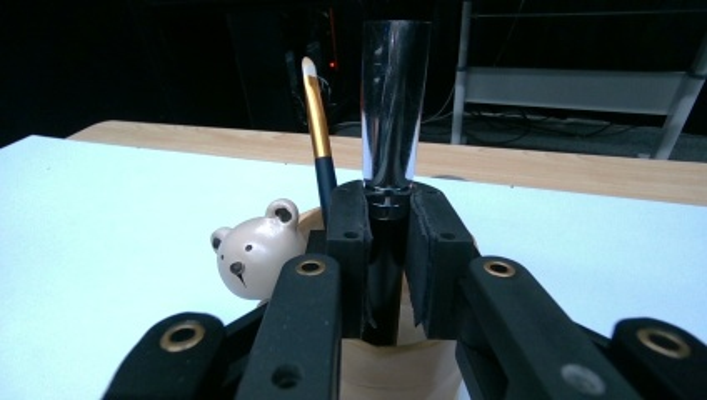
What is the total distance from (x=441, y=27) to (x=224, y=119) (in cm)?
95.9

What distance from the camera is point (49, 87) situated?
1070 mm

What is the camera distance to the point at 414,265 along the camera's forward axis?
0.289ft

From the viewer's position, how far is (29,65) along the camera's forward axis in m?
1.02

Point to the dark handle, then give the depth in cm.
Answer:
(392, 125), 8.9 cm

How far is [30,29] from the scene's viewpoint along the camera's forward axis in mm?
1019

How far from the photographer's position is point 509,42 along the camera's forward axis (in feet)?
4.45

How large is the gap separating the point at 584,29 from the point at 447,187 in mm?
1326

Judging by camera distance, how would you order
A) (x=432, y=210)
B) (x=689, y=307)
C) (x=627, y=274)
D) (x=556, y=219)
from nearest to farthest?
(x=432, y=210) < (x=689, y=307) < (x=627, y=274) < (x=556, y=219)

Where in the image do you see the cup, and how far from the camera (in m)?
(401,370), 0.086 m

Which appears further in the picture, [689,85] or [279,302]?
[689,85]

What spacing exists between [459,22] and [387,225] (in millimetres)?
1553

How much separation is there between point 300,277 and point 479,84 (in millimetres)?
1588

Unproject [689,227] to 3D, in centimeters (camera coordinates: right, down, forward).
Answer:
(21.1, 1.8, 22.6)

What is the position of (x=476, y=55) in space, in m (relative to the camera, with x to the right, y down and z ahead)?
(0.488, -0.569, 1.426)

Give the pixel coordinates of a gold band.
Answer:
(319, 132)

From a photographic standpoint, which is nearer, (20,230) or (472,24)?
(20,230)

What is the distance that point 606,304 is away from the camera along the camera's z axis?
188mm

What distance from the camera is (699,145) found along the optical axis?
5.042 ft

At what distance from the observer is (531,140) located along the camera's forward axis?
68.02 inches

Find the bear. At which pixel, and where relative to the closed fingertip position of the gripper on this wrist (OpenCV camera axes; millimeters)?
[254,250], offset (-37, 8, -10)
